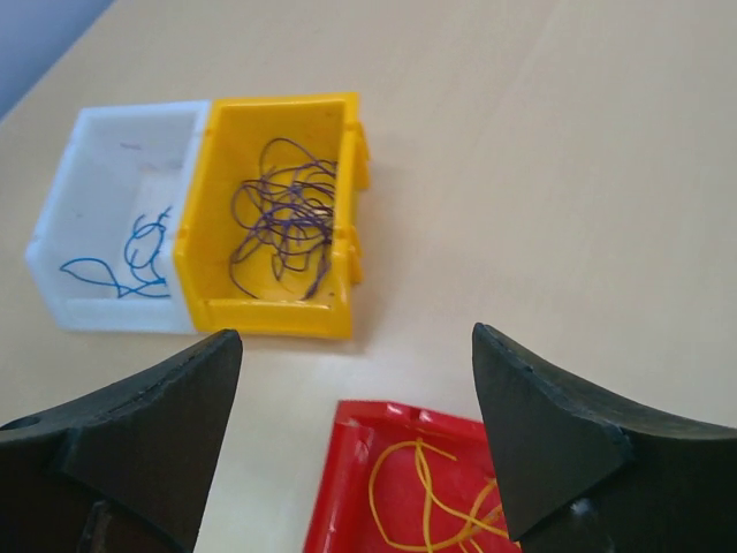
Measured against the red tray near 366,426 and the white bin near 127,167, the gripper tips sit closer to the red tray.
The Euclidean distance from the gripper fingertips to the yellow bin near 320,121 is 257mm.
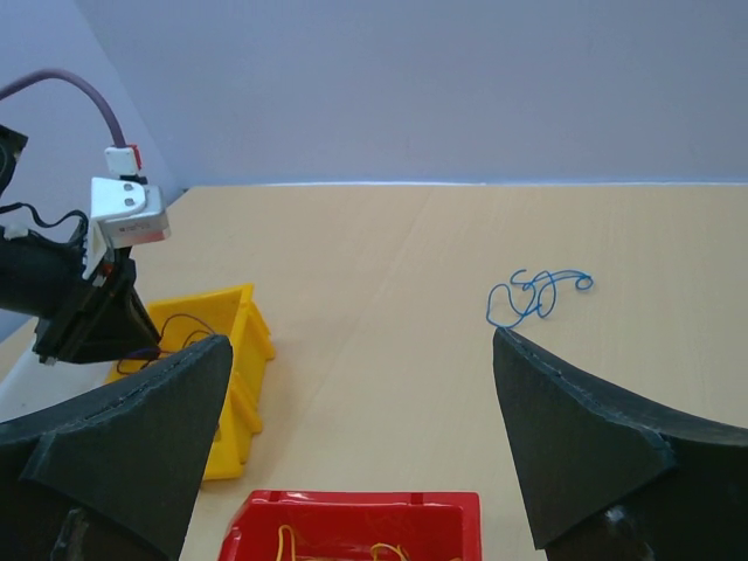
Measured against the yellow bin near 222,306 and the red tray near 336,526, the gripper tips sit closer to the red tray.
